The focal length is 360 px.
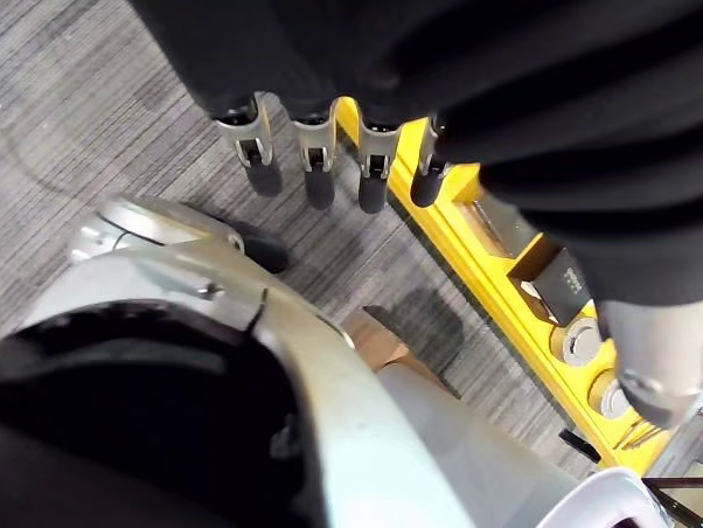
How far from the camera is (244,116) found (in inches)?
4.34

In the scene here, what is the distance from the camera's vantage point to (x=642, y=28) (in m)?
0.054

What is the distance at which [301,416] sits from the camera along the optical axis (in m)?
0.096

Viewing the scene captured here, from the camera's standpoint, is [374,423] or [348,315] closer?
[374,423]

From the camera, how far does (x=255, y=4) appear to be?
65 mm

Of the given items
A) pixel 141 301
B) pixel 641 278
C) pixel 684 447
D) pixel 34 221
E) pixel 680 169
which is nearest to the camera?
pixel 680 169

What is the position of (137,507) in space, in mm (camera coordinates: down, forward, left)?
(43, 63, 38)

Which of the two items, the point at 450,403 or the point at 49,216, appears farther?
the point at 49,216

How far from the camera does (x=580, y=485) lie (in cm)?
24.2

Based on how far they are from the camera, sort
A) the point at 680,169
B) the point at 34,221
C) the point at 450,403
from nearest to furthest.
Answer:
the point at 680,169 → the point at 450,403 → the point at 34,221

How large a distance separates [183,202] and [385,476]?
1.788 feet

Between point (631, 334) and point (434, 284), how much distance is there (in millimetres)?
579

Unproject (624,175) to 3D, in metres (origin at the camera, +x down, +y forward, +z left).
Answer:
(-0.017, 0.072, -0.054)

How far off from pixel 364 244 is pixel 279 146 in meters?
0.207

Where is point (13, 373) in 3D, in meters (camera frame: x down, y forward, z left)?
(0.025, 0.083, 0.077)

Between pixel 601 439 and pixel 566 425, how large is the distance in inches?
11.26

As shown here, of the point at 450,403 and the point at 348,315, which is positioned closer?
the point at 450,403

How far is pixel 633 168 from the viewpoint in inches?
2.78

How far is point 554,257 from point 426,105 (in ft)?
1.475

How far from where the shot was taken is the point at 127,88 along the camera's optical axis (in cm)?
51.8

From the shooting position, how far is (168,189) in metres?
0.543

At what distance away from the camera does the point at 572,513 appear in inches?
9.13

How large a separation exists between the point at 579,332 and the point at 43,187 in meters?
0.758
